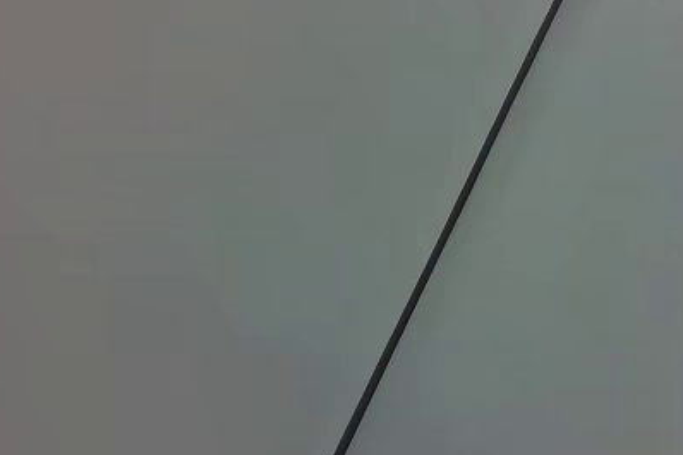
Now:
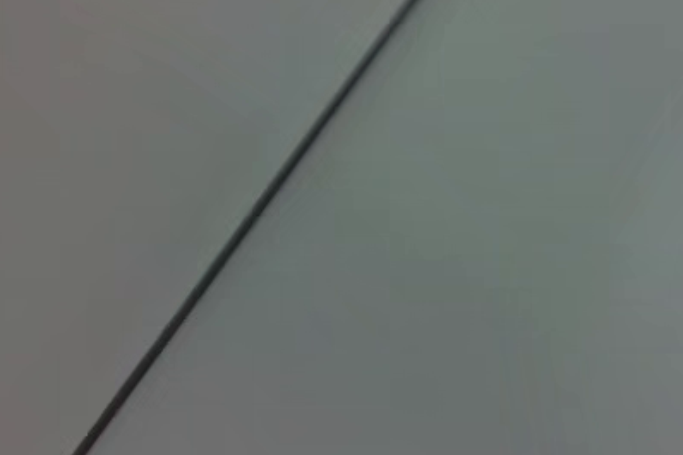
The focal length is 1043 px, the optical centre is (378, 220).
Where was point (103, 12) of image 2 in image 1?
[192, 305]
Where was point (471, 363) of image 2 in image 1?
out of view
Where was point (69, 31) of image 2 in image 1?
[165, 327]
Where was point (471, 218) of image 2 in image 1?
[546, 422]
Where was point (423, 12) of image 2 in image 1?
[468, 242]
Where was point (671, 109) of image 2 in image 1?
out of view
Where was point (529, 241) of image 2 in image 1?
[604, 435]
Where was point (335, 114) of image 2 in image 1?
[406, 347]
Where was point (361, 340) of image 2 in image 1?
out of view
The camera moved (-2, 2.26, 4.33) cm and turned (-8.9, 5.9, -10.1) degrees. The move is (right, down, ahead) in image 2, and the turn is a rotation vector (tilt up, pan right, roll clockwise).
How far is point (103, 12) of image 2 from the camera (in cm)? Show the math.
In image 1: (192, 305)
Lens distortion: small
Corrected for the turn = (192, 305) rotated by (8.9, -5.9, 10.1) degrees = (81, 99)
Parallax in y = 99 - 12 = 87 px
Pixels from centre = 99 - 220 = -121 px
Depth = (focal length * move down - pixels from centre * move ahead) / parallax = (1043 * 2.26 - (-121) * 4.33) / 87 = (2357.18 - (-523.93)) / 87 = 2881.11 / 87 = 33.1 cm
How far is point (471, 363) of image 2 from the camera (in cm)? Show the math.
In image 1: out of view, so can't triangulate
Depth: about 36.9 cm
